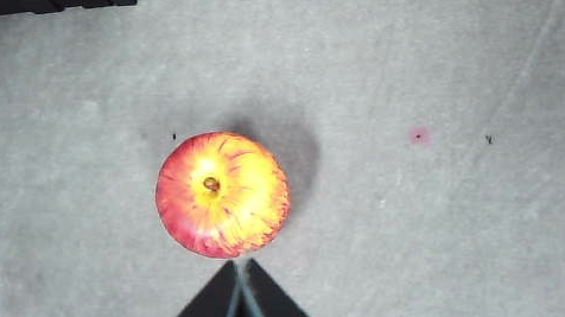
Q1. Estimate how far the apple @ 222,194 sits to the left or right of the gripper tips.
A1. Left by 11 millimetres.

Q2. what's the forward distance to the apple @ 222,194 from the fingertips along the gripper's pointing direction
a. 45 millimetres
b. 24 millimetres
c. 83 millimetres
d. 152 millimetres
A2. d. 152 millimetres

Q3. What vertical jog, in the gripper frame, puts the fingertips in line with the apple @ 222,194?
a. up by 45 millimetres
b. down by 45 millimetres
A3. b. down by 45 millimetres

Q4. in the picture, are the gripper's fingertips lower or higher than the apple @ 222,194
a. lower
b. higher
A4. a. lower

